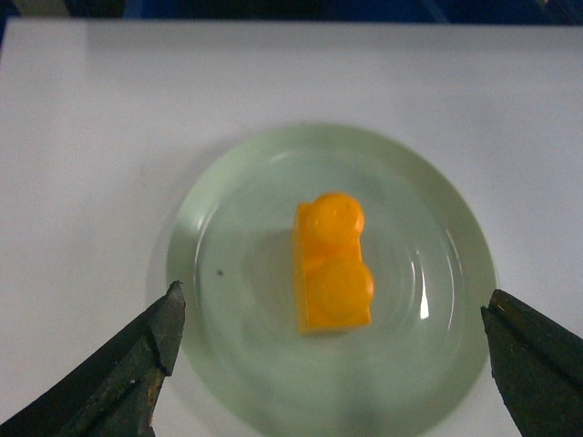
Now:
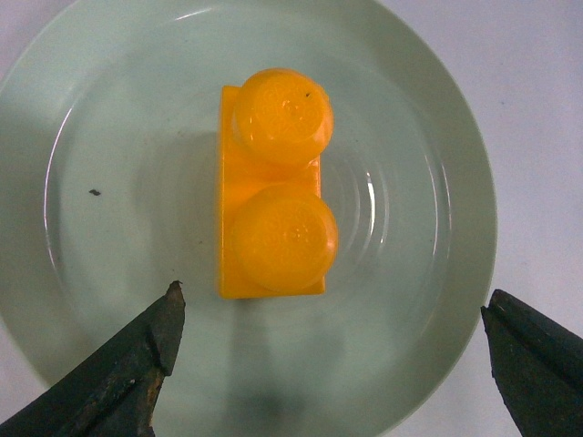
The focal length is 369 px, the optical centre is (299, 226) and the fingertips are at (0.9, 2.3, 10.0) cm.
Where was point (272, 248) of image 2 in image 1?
[336, 291]
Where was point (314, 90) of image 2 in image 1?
[352, 202]
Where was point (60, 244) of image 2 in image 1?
[202, 307]
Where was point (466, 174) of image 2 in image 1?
[468, 242]
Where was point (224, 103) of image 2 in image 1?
[300, 213]
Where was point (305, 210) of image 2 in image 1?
[353, 269]
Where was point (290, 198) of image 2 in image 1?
[344, 263]
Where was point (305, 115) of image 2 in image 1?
[347, 216]
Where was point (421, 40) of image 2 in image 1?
[422, 158]
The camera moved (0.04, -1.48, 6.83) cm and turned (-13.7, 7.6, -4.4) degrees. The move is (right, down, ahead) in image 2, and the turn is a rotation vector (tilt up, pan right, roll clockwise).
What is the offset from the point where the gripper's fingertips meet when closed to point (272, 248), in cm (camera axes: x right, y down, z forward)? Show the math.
In image 1: (336, 291)
Lens distortion: small
Without the rotation = (336, 291) rotated by (13.7, -7.6, 4.4) degrees = (285, 203)
Disparity in y = 203 - 248 = -45 px
Pixels from centre = 203 - 226 = -23 px
Depth = (focal length * move down - pixels from centre * move ahead) / disparity = (369 * (-1.48) - (-23) * 6.83) / (-45) = (-546.12 - (-157.09)) / (-45) = -389.03 / (-45) = 8.6 cm
Right of the camera = (x - centre x) * depth / focal length = (272 - 299) * 8.6 / 369 = -0.6 cm
Down from the camera = (y - centre y) * depth / focal length = (248 - 226) * 8.6 / 369 = 0.5 cm
From the fingertips = (right, down, depth) - fingertips = (-0.6, 0.5, 8.6) - (0.9, 2.3, 10.0) = (-1.5, -1.8, -1.4) cm
Between the fingers? no
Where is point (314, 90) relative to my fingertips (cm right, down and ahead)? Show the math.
In image 1: (352, 202)
Lens distortion: small
Without the rotation = (352, 202) rotated by (13.7, -7.6, 4.4) degrees = (309, 113)
Disparity in y = 113 - 90 = 23 px
Pixels from centre = 113 - 226 = -113 px
Depth = (focal length * move down - pixels from centre * move ahead) / disparity = (369 * (-1.48) - (-113) * 6.83) / 23 = (-546.12 - (-771.79)) / 23 = 225.67 / 23 = 9.8 cm
Right of the camera = (x - centre x) * depth / focal length = (314 - 299) * 9.8 / 369 = 0.4 cm
Down from the camera = (y - centre y) * depth / focal length = (90 - 226) * 9.8 / 369 = -3.6 cm
From the fingertips = (right, down, depth) - fingertips = (0.4, -3.6, 9.8) - (0.9, 2.3, 10.0) = (-0.5, -5.9, -0.2) cm
Between the fingers? no
